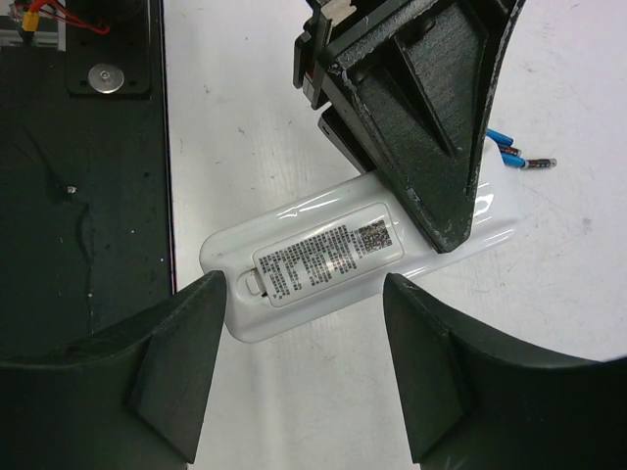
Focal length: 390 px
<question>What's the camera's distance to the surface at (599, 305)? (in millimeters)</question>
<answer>410 mm</answer>
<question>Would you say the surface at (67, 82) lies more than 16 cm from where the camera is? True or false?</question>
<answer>true</answer>
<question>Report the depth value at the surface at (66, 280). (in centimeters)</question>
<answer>31.0 cm</answer>
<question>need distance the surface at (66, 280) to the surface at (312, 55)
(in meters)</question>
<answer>0.279 m</answer>
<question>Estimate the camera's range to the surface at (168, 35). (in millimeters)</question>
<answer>372 mm</answer>
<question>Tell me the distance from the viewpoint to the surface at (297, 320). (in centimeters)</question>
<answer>14.9 cm</answer>
